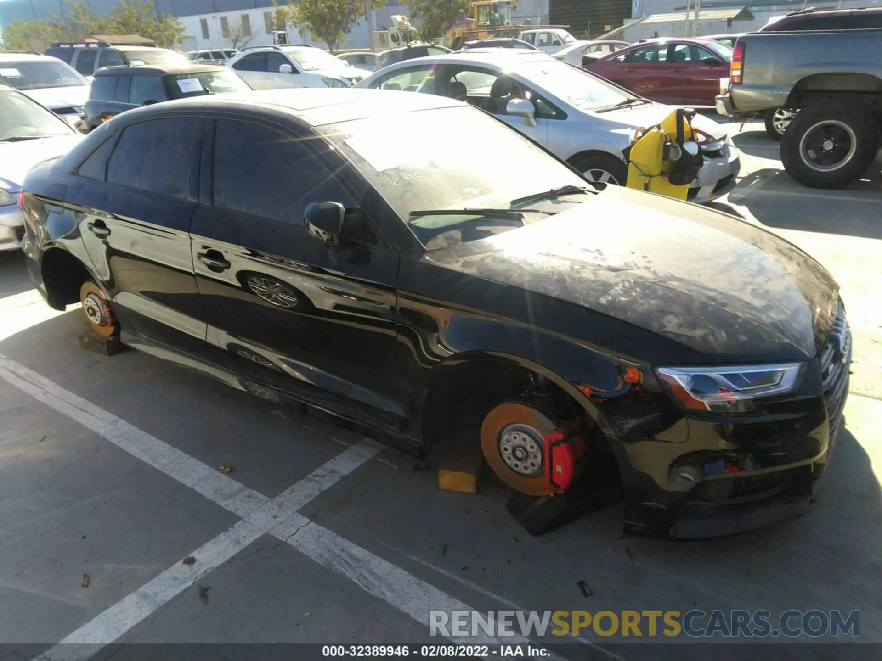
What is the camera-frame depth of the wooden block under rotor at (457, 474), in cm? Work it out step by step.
Edges: (470, 447), (470, 494)
Actual size across the view ≈ 21.5 cm
Size in pixels = 494 - 447 = 47 px
Focal length ≈ 680 px
Depth = focal length * actual size / size in pixels = 680 * 21.5 / 47 = 311.1 cm
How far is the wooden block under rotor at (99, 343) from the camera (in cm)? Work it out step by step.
Edges: (78, 340), (125, 347)
Actual size across the view ≈ 32.6 cm
Size in pixels = sqrt((125 - 78)^2 + (347 - 340)^2) = 48 px
Depth = focal length * actual size / size in pixels = 680 * 32.6 / 48 = 461.8 cm
